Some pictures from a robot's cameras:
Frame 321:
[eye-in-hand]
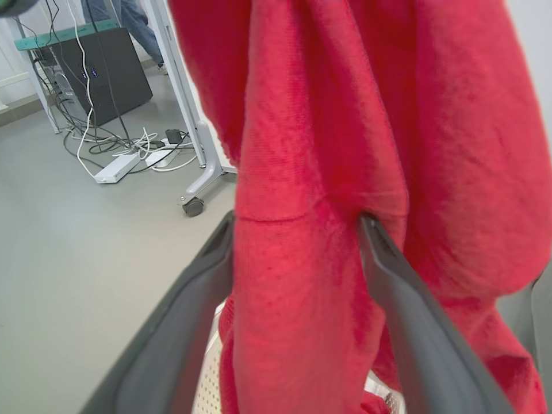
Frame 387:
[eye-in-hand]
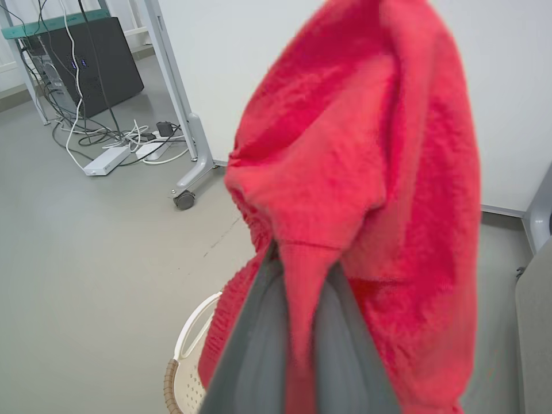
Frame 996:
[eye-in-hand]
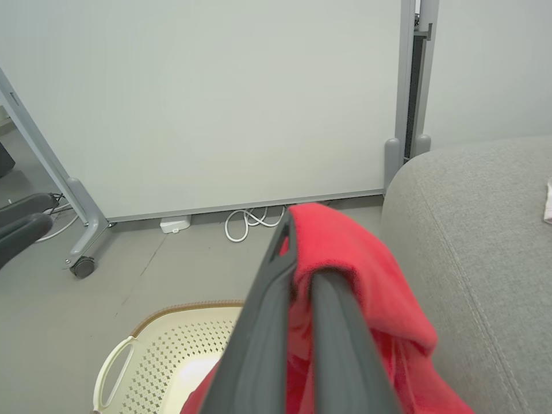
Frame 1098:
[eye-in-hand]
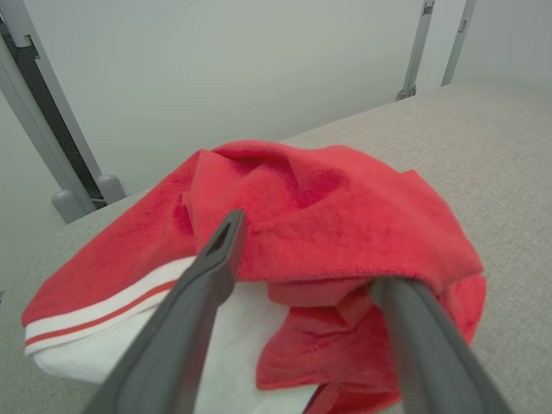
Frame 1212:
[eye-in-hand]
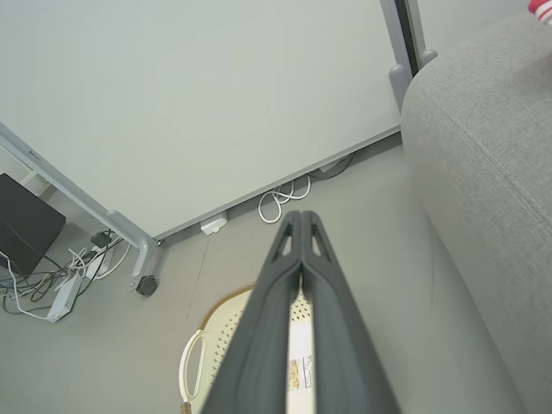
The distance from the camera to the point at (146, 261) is 98 centimetres.
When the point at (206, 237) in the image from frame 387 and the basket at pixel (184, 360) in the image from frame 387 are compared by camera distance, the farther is the point at (206, 237) in the image from frame 387.
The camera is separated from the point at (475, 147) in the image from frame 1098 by 38 centimetres.
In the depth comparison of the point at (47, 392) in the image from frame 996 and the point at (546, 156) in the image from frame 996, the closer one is the point at (546, 156) in the image from frame 996.
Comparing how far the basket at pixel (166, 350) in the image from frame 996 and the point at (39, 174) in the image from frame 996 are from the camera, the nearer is the basket at pixel (166, 350) in the image from frame 996.
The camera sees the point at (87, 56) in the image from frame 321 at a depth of 161 centimetres.
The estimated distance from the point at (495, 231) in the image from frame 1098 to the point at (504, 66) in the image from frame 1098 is 78 centimetres.
